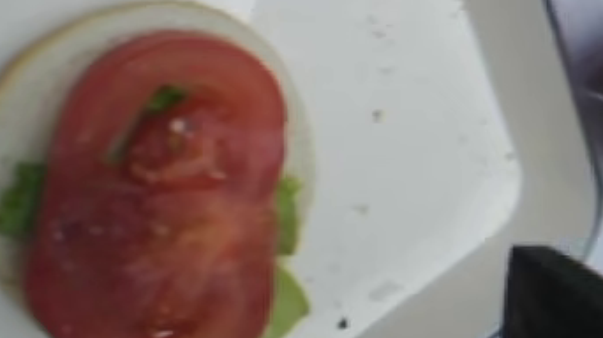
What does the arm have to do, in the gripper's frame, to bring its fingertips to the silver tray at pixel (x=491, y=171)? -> Right 104 millimeters / down 51 millimeters / forward 154 millimeters
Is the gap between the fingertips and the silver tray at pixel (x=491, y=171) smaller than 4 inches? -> No
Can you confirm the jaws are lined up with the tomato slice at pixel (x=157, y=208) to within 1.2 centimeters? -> No
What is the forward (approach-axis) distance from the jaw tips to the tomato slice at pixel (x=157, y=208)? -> 79 millimeters
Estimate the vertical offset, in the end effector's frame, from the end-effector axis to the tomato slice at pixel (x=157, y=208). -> Down 25 millimeters
